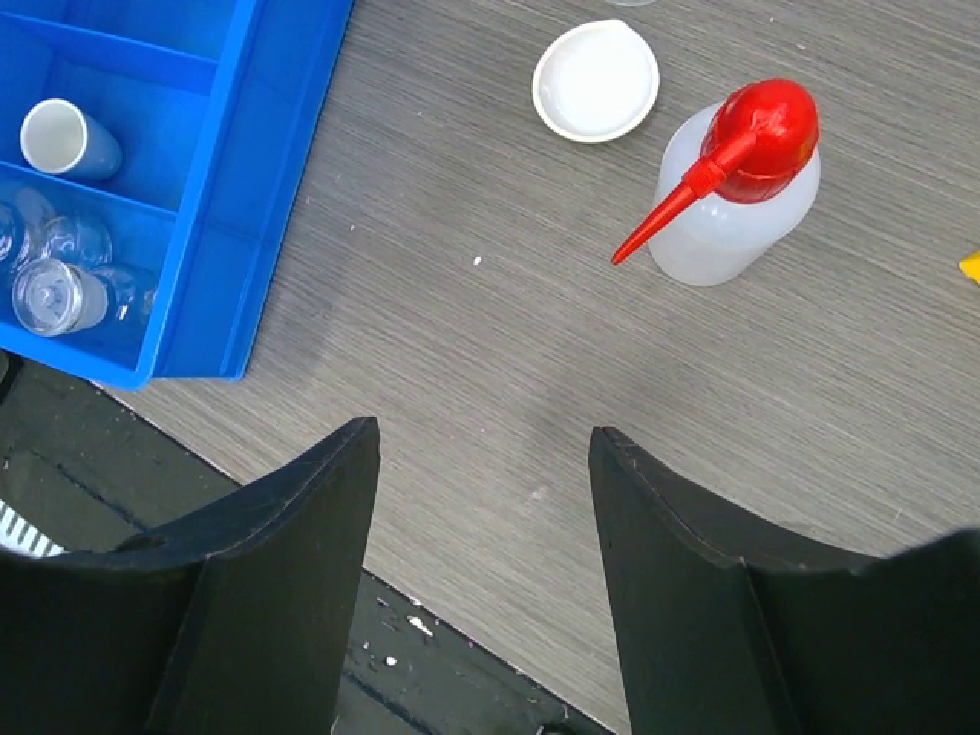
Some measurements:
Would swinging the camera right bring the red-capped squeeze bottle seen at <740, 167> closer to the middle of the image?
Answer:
Yes
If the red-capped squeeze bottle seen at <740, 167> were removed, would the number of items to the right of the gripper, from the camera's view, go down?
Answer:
Yes
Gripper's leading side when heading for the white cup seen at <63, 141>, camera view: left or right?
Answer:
Left
